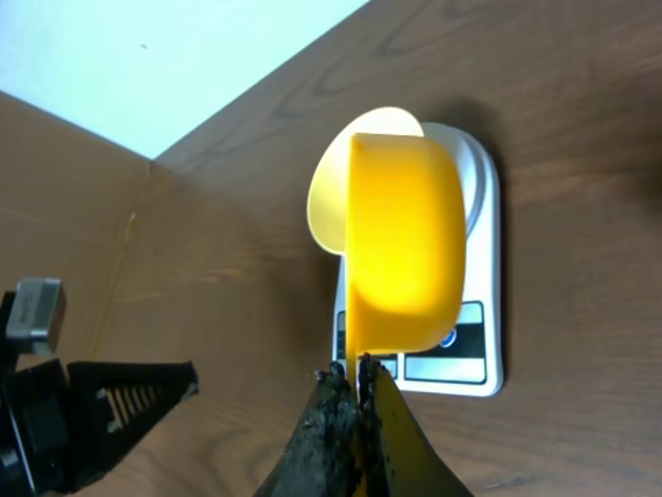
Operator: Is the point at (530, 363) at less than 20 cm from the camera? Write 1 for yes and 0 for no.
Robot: 0
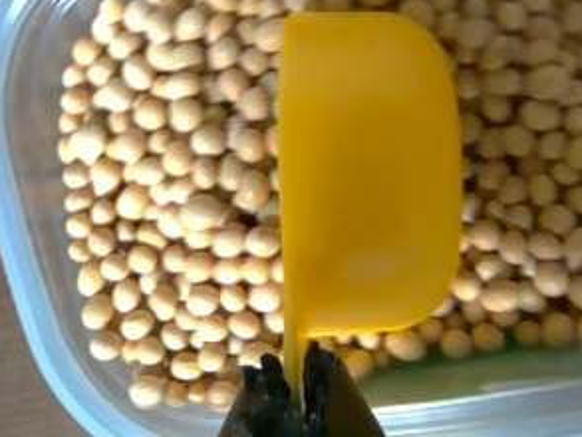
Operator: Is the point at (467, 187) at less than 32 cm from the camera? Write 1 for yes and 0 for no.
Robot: 1
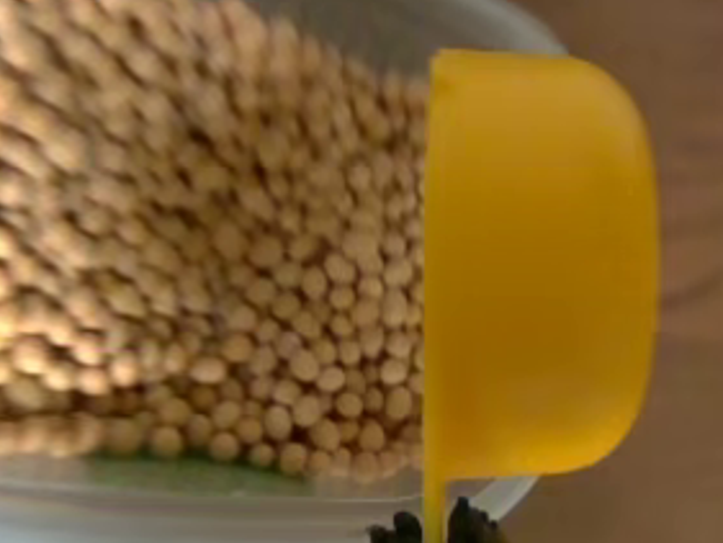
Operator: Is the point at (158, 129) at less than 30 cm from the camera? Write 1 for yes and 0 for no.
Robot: 1
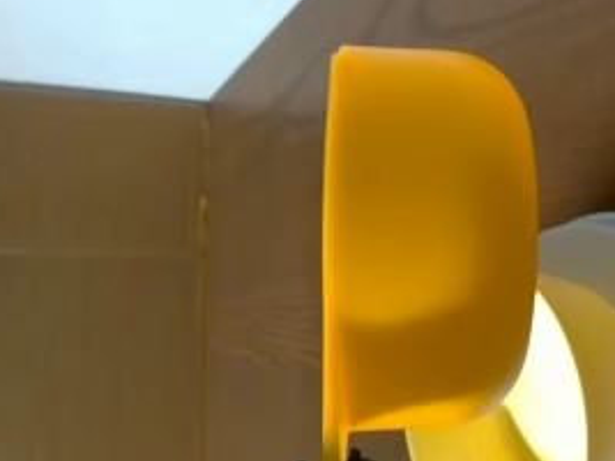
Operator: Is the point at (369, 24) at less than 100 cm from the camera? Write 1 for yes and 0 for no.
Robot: 1
